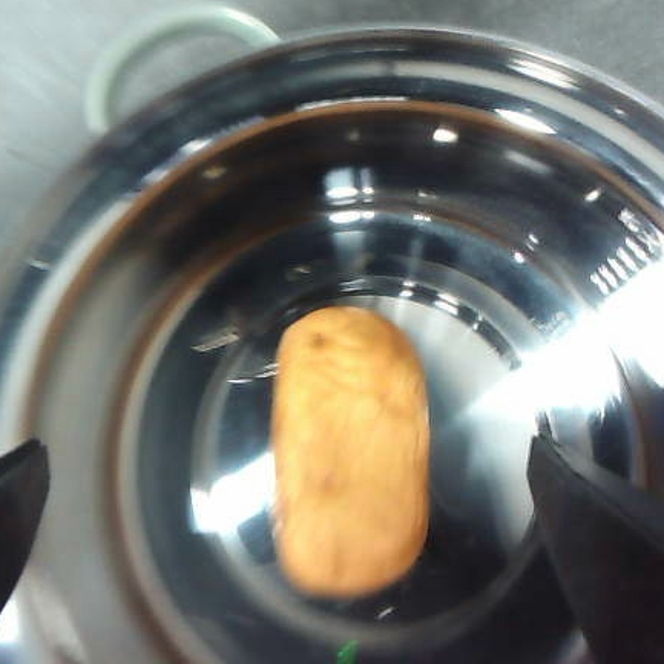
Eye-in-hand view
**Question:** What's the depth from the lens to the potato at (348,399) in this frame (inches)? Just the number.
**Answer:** 8.0

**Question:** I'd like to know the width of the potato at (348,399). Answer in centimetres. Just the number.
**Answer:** 4.5

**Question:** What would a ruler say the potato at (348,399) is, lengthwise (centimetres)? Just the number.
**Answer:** 8.6

